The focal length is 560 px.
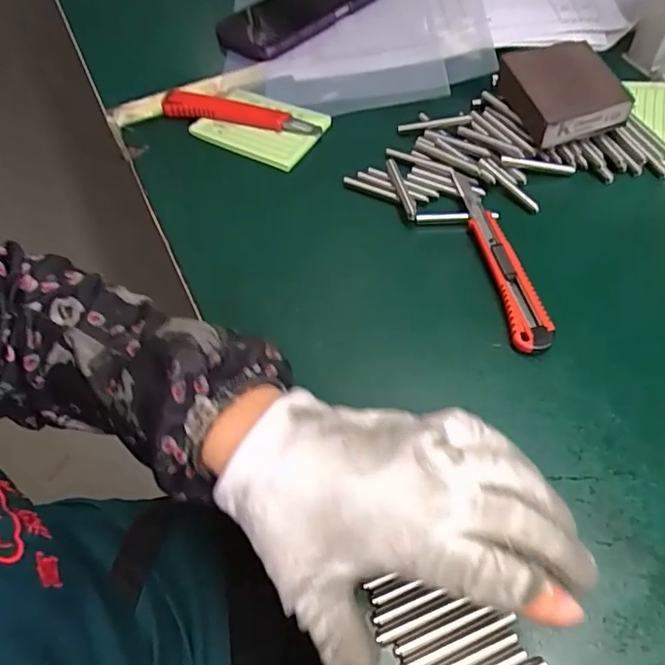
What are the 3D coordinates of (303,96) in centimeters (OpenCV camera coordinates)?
(-2.4, -20.3, 49.5)

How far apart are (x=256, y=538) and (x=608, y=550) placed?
0.583 feet

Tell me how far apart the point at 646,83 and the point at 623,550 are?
1.337 feet

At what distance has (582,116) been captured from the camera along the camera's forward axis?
0.400 m

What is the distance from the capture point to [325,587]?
0.696 feet

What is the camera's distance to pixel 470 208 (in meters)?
0.402

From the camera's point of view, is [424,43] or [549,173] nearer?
[549,173]

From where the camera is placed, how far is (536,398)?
1.062 ft

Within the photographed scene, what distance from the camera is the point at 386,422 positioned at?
0.251 meters

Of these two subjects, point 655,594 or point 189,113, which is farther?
point 189,113

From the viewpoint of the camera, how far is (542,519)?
0.721 feet

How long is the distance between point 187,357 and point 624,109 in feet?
1.194

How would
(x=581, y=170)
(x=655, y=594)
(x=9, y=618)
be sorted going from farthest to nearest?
(x=581, y=170)
(x=655, y=594)
(x=9, y=618)

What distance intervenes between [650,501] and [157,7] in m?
1.138

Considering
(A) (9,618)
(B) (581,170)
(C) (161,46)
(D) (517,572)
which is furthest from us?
(C) (161,46)

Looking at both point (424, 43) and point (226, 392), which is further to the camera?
point (424, 43)

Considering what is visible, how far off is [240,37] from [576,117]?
328 mm

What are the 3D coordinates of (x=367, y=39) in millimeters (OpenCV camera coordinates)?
(34, -274, 536)

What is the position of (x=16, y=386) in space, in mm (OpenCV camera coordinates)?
(-162, 28, 294)

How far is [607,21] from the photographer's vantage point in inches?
19.86

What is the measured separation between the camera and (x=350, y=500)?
21.4 cm

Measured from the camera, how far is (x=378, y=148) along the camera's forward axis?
1.515 ft

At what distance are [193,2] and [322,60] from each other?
2.066 feet
